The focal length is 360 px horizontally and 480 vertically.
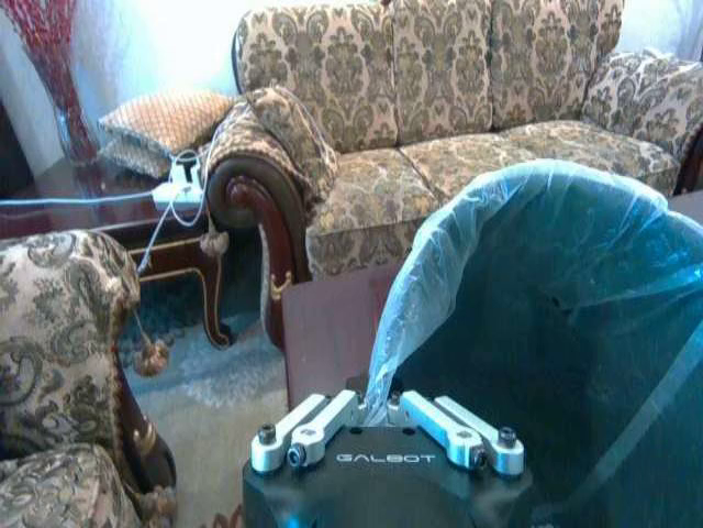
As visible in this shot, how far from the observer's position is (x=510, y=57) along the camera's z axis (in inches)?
70.97

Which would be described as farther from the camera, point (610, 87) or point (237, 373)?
point (610, 87)

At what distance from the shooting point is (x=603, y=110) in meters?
1.825

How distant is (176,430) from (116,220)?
59.7 cm

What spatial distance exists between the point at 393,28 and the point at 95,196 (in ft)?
4.624

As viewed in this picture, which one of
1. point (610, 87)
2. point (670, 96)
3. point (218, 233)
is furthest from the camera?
point (610, 87)

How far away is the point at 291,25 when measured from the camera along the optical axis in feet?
5.222

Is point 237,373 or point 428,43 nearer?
point 237,373

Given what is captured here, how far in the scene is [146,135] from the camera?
4.595 ft

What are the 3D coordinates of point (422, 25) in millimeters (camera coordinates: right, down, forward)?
(313, -870, 1710)

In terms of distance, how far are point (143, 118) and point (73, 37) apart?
631 mm

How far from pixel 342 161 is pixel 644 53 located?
158.5 cm

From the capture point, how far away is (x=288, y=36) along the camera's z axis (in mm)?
1596

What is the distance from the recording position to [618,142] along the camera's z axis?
158.4 cm

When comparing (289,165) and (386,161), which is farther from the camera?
(386,161)

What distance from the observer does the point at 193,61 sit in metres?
1.800

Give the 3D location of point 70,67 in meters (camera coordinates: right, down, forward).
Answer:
(-1.297, -0.675, 1.596)

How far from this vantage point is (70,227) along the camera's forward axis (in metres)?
1.232

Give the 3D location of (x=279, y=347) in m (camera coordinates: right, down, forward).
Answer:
(-0.307, 0.237, 1.408)

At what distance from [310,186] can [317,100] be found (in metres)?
0.493

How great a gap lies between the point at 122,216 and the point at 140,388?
1.684 feet

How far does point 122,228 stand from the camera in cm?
123.1

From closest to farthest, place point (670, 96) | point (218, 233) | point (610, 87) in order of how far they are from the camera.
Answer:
point (218, 233) → point (670, 96) → point (610, 87)
